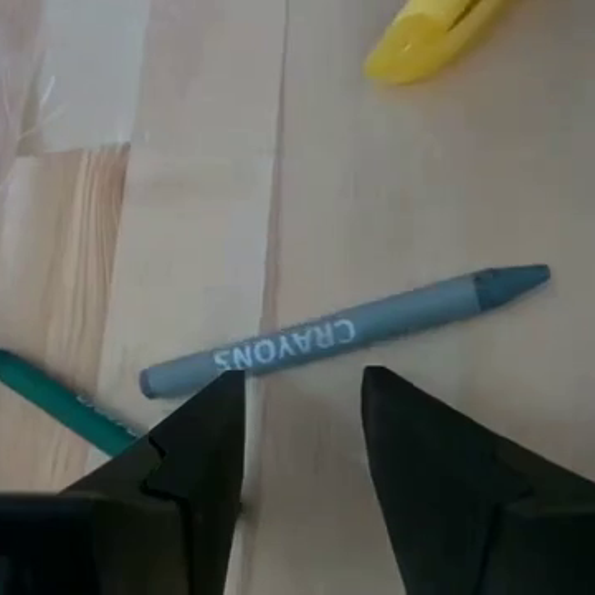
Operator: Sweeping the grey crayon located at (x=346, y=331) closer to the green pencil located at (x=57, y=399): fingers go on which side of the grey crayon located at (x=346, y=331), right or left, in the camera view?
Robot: right
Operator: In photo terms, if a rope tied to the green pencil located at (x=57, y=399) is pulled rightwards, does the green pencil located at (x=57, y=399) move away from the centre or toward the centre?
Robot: toward the centre
